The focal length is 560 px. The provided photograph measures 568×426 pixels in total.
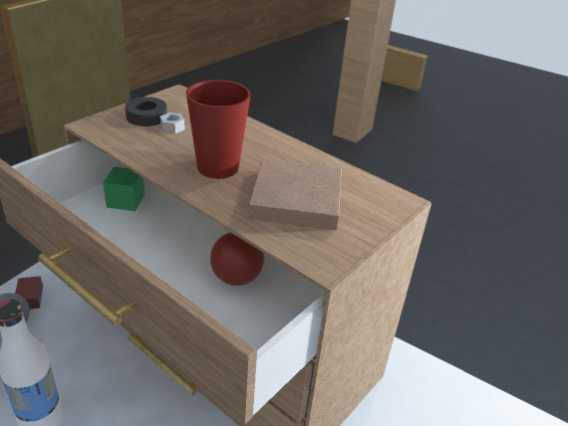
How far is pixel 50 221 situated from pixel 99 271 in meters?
0.10

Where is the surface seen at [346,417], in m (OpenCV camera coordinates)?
(0.094, 0.310, 0.854)

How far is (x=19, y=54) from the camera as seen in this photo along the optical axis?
207.4cm

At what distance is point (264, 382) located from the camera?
1.875 ft

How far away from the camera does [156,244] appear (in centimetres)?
78.6

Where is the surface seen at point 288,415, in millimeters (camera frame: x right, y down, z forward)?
(6, 262, 727)

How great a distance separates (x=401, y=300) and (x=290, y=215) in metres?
0.25

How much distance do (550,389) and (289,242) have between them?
176.3 cm

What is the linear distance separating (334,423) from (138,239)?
1.272ft

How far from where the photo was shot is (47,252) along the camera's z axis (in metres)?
0.74

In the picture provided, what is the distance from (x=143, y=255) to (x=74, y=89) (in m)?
1.83

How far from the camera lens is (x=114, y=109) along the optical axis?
2.833 feet

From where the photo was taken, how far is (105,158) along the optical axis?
87.8 cm

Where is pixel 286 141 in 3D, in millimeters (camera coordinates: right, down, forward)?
(3, -105, 821)

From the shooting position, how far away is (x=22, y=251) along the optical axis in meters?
2.38

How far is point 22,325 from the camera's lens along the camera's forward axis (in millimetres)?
695

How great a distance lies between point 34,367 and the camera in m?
0.72
